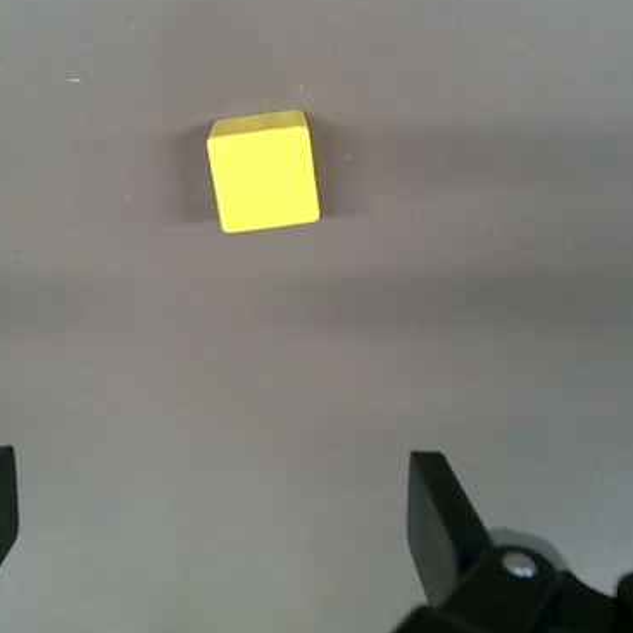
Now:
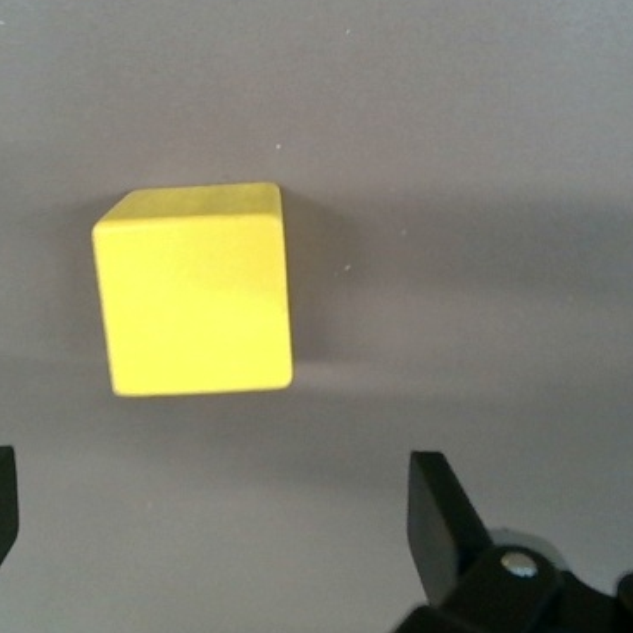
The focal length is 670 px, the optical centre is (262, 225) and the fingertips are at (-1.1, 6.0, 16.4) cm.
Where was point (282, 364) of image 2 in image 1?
[314, 207]
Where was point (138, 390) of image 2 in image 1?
[237, 229]
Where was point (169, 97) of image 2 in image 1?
[234, 63]
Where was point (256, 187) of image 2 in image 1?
[290, 112]
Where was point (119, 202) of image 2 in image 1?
[212, 128]
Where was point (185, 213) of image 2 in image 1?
[255, 129]
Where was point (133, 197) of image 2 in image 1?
[219, 124]
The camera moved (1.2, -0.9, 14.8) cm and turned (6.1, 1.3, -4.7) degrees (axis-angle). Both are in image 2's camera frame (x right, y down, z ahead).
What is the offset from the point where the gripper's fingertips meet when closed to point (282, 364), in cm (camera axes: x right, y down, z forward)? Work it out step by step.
Match in image 1: (314, 207)
Lens distortion: small
Without the rotation = (314, 207) rotated by (-6.1, -1.3, 4.7) degrees = (297, 282)
Shift in y = 282 - 364 = -82 px
Pixels from centre = 282 - 225 = 57 px
Depth = (focal length × move down - pixels from centre × move ahead) / shift = (670 × (-0.9) - 57 × 14.8) / (-82) = (-603 - 843.6) / (-82) = -1446.6 / (-82) = 17.6 cm
Right of the camera = (x - centre x) × depth / focal length = (282 - 262) × 17.6 / 670 = 0.5 cm
Down from the camera = (y - centre y) × depth / focal length = (364 - 225) × 17.6 / 670 = 3.7 cm
Offset = (right, down, depth) - fingertips = (0.5, 3.7, 17.6) - (-1.1, 6.0, 16.4) = (1.6, -2.3, 1.2) cm
Would closing now pinch that exact spot? no
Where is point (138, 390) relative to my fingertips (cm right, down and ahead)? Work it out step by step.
Match in image 1: (237, 229)
Lens distortion: small
Without the rotation = (237, 229) rotated by (-6.1, -1.3, 4.7) degrees = (218, 298)
Shift in y = 298 - 390 = -92 px
Pixels from centre = 298 - 225 = 73 px
Depth = (focal length × move down - pixels from centre × move ahead) / shift = (670 × (-0.9) - 73 × 14.8) / (-92) = (-603 - 1080.4) / (-92) = -1683.4 / (-92) = 18.3 cm
Right of the camera = (x - centre x) × depth / focal length = (138 - 262) × 18.3 / 670 = -3.4 cm
Down from the camera = (y - centre y) × depth / focal length = (390 - 225) × 18.3 / 670 = 4.5 cm
Offset = (right, down, depth) - fingertips = (-3.4, 4.5, 18.3) - (-1.1, 6.0, 16.4) = (-2.3, -1.5, 1.9) cm
Would closing now pinch that exact spot? no
